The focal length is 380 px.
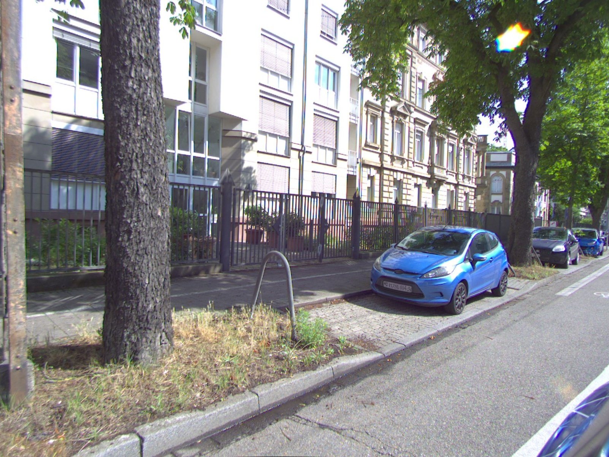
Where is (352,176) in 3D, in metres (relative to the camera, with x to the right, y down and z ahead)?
(2.86, -3.06, 23.12)

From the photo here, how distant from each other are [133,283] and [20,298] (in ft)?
6.07

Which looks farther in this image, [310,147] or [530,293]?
[310,147]

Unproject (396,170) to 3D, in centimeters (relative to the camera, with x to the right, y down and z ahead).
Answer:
(618, -381, 2599)

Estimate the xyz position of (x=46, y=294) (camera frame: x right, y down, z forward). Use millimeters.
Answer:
(-4194, 1035, 5896)

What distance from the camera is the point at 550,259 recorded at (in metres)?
14.4

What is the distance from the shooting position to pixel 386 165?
2479cm

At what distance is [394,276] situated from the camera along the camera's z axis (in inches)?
270

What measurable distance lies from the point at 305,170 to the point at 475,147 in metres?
23.4

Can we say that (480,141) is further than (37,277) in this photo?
Yes

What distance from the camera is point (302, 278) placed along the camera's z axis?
845 cm

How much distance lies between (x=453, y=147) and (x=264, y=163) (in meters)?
22.0

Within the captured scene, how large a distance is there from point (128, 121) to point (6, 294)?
4564 millimetres

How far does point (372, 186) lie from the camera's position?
24537mm

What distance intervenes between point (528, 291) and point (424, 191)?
20.8m

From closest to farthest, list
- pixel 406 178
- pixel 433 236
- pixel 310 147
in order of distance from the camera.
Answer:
pixel 433 236 → pixel 310 147 → pixel 406 178

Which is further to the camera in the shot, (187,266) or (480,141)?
(480,141)

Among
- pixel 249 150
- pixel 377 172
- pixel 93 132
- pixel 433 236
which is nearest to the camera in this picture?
pixel 433 236

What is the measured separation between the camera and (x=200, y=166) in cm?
1870

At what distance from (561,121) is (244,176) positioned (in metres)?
14.4

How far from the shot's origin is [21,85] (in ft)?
8.07

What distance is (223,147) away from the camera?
16.3 m

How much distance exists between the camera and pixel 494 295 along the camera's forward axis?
8.58 metres
